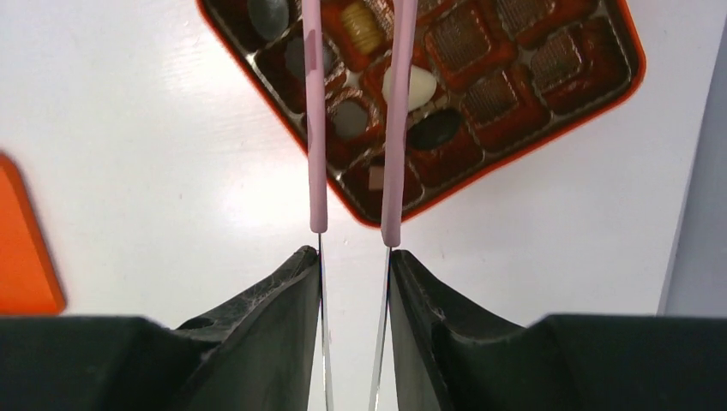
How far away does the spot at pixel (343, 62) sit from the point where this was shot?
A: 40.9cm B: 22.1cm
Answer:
B: 22.1cm
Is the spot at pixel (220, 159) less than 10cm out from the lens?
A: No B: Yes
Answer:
A: No
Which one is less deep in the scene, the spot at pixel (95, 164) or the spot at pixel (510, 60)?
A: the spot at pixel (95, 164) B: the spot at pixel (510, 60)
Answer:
B: the spot at pixel (510, 60)
